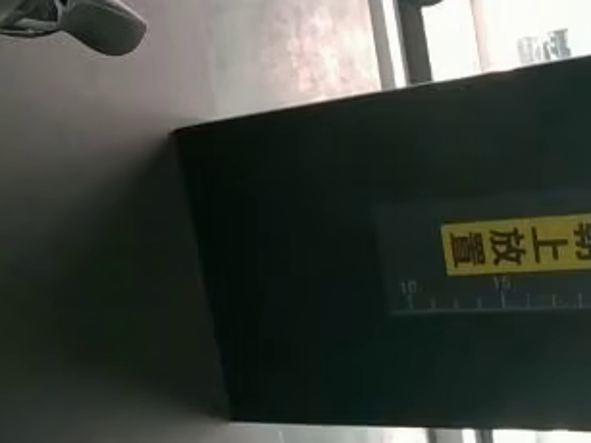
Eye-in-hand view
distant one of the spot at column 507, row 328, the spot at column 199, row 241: spot at column 199, row 241
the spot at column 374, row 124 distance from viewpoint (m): 0.359
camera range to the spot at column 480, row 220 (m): 0.345
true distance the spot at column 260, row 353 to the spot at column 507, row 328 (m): 0.121
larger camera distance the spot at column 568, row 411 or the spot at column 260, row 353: spot at column 260, row 353
